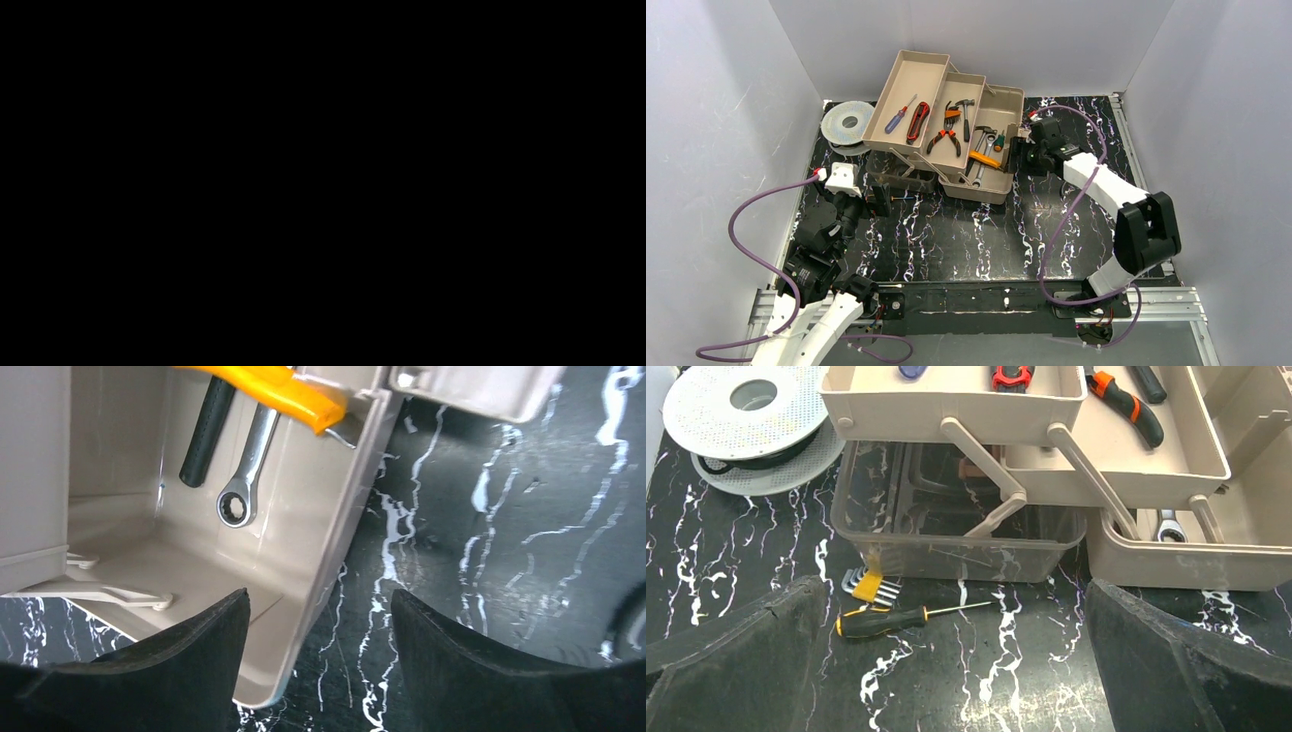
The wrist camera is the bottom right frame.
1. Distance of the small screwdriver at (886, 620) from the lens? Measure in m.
0.421 meters
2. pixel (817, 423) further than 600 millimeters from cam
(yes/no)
No
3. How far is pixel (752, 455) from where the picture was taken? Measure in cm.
45.7 centimeters
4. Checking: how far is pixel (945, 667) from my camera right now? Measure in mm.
419 millimeters
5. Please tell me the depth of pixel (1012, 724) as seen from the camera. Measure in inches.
15.6 inches
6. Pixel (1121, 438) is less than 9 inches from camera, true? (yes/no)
No
